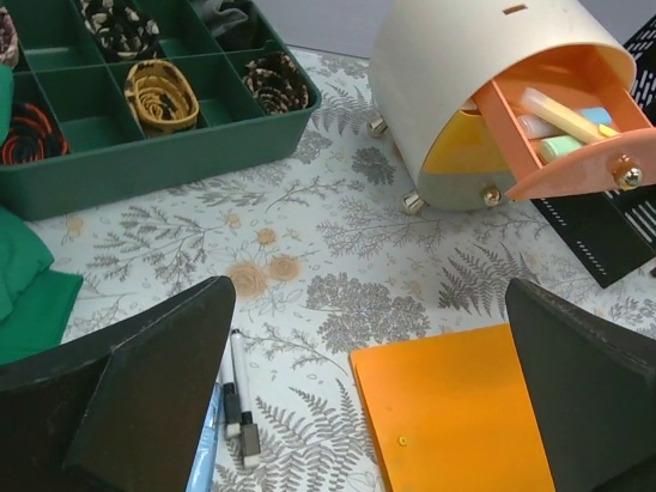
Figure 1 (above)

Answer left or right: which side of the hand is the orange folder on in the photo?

right

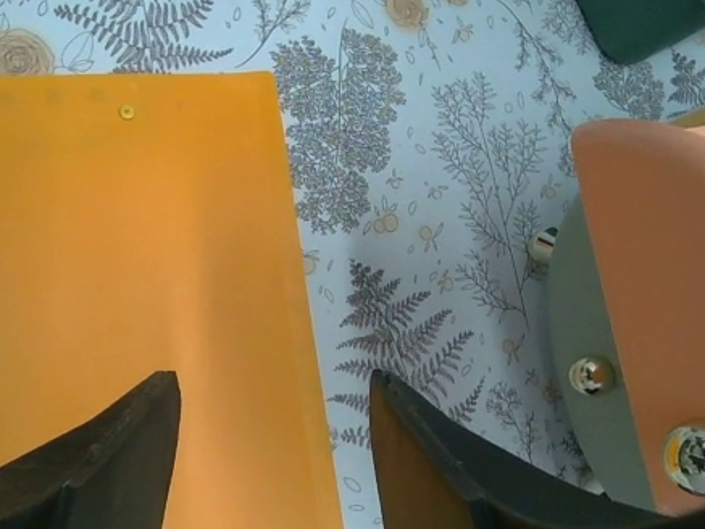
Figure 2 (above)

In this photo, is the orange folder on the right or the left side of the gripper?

left

